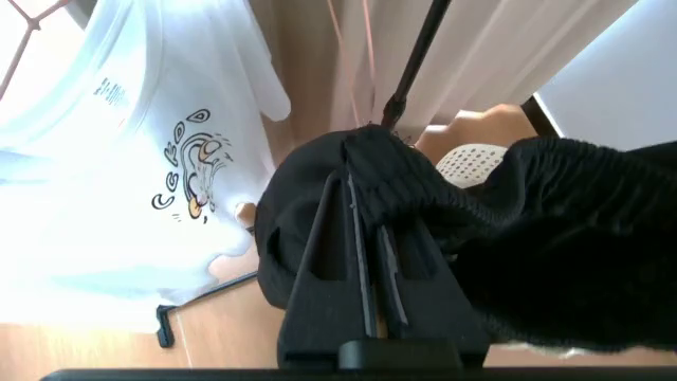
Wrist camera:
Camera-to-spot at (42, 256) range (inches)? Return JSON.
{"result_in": 13.3}

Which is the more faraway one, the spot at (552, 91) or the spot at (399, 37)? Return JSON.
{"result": "spot at (552, 91)"}

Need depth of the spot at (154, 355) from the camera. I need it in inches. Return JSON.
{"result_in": 46.4}

